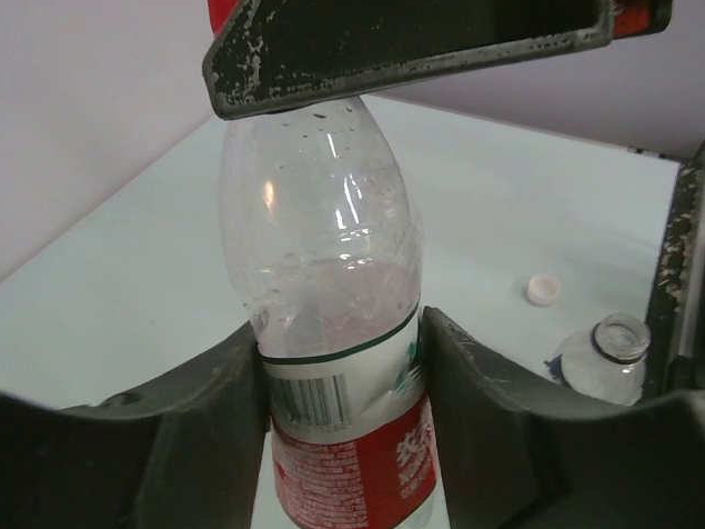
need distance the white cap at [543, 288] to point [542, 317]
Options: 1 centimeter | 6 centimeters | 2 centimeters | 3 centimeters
3 centimeters
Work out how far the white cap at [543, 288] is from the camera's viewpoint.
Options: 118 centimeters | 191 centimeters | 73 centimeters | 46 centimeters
46 centimeters
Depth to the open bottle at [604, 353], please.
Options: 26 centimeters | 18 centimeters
26 centimeters
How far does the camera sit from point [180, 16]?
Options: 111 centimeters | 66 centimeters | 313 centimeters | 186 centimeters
66 centimeters
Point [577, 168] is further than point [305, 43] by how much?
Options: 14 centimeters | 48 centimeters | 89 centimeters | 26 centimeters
48 centimeters
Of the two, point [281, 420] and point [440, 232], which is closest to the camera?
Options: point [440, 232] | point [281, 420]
point [281, 420]
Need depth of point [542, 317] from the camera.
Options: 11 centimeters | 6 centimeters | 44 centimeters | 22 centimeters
44 centimeters
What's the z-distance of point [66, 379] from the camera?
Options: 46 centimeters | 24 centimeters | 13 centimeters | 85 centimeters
46 centimeters
